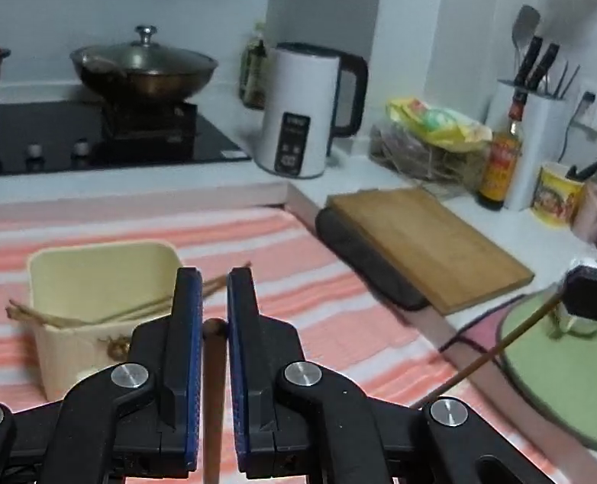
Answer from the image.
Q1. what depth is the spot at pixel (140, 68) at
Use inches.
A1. 31.6 in

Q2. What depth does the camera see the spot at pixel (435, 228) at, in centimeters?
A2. 76.2 cm

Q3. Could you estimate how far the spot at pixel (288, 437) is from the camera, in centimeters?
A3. 7.9 cm

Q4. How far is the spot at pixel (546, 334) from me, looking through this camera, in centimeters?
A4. 55.7 cm

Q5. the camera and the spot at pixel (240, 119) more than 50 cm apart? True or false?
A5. True

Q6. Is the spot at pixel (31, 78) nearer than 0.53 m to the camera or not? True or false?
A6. False

